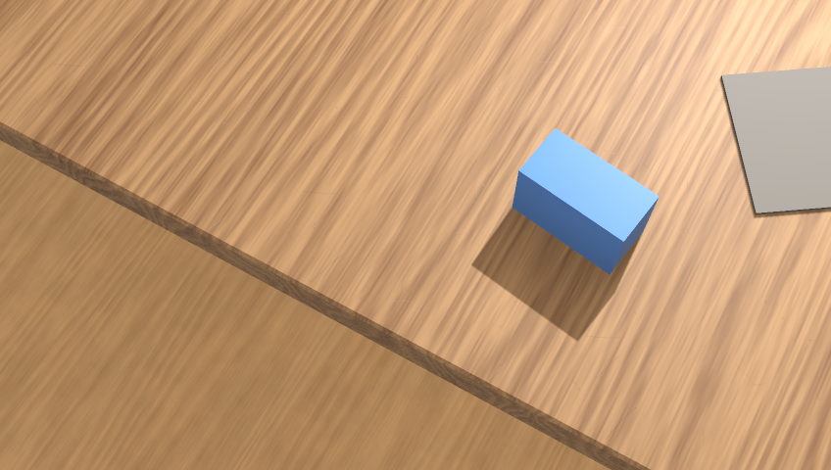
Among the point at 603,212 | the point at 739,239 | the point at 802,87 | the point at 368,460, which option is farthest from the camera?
the point at 368,460

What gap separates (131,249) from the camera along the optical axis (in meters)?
1.24

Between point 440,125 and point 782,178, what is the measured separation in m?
0.19

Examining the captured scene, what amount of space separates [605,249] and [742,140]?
0.12 metres

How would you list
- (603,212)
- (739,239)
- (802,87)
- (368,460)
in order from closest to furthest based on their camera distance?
(603,212)
(739,239)
(802,87)
(368,460)

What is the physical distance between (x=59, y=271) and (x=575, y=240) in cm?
84.7

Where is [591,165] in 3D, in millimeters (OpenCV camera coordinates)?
(91, -36, 539)

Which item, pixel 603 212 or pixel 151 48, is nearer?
pixel 603 212

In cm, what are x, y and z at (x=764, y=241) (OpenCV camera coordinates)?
(19.1, 0.3, 56.7)

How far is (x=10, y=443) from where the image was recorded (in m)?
1.15

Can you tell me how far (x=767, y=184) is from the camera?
57.9 cm

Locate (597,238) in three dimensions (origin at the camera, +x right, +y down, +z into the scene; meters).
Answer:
(0.094, 0.002, 0.537)

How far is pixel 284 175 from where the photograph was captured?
586 millimetres

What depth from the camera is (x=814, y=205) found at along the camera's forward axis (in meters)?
0.57

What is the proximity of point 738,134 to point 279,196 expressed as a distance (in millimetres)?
262

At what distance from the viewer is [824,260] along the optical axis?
1.845ft

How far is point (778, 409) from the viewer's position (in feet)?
1.73

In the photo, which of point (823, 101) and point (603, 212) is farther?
point (823, 101)

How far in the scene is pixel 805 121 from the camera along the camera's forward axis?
59.6 cm

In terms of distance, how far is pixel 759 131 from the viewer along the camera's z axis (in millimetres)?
593

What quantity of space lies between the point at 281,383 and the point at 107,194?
1.968 feet

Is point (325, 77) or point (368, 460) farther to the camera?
point (368, 460)
